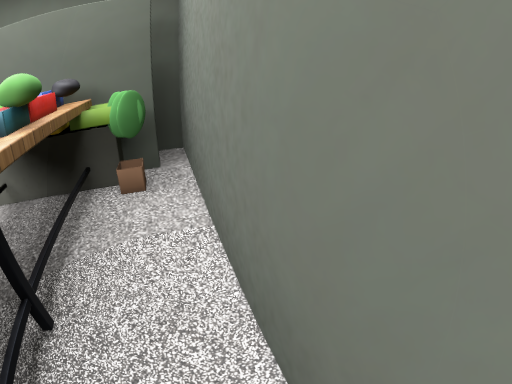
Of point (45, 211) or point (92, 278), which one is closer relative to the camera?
point (92, 278)

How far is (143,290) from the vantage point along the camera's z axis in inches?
45.16

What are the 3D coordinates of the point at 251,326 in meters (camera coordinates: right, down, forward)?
(-0.019, 0.554, 1.004)

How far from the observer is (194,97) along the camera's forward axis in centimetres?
175.2

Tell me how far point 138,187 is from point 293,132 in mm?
1864

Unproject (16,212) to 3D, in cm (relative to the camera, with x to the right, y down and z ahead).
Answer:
(-212.2, 18.2, 168.4)

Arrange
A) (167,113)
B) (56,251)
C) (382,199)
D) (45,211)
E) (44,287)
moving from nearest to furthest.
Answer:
(382,199), (44,287), (56,251), (45,211), (167,113)

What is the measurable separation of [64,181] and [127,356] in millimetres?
1828

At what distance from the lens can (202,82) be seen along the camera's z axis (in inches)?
54.69

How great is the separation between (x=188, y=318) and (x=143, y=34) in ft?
7.46

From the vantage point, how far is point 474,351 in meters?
0.18

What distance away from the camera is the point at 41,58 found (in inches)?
65.11

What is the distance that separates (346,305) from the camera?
0.41 m

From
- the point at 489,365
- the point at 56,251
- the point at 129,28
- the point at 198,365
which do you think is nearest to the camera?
the point at 489,365

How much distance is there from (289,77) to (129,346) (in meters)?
1.09

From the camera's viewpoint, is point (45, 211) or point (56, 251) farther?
point (45, 211)

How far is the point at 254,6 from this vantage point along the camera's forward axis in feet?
1.89

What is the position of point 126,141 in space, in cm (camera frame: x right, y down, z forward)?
(-124.4, -48.5, 232.4)

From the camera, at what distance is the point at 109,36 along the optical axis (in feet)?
6.04

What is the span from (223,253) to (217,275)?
17.5 centimetres

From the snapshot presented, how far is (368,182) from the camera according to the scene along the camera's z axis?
1.100 ft

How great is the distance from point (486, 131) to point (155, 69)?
3.10 m

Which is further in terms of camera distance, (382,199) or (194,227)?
(194,227)
